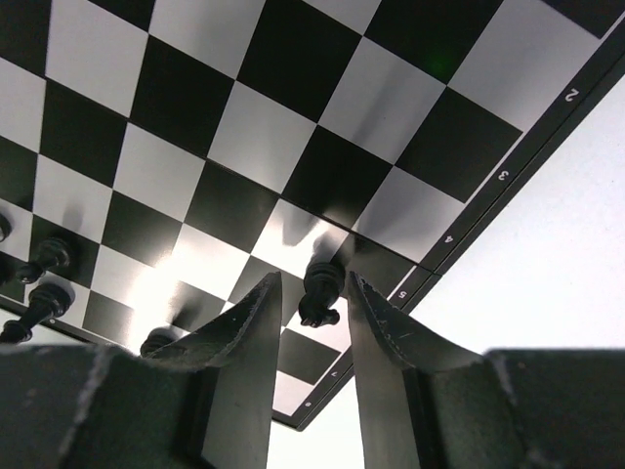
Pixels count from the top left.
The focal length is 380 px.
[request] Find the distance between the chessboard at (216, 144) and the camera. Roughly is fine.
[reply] about 14 centimeters
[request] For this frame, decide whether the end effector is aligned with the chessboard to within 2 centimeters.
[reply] no
